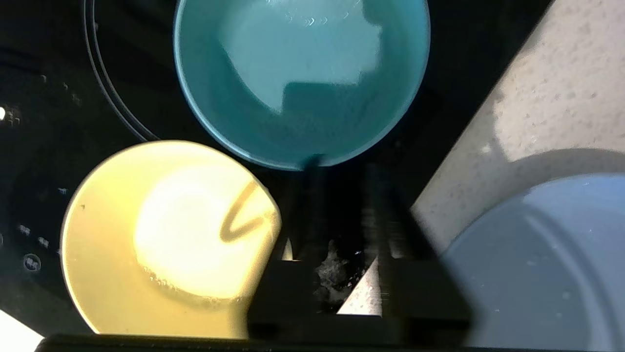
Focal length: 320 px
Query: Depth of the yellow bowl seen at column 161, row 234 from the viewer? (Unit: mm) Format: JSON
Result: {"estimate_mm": 190}
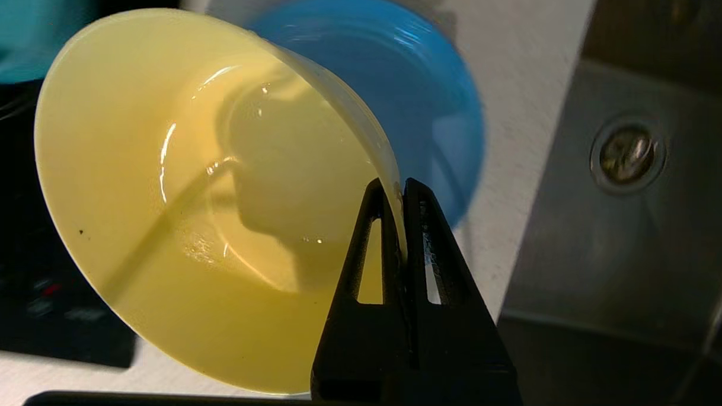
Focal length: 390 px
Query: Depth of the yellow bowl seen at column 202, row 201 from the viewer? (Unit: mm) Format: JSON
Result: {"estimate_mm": 186}
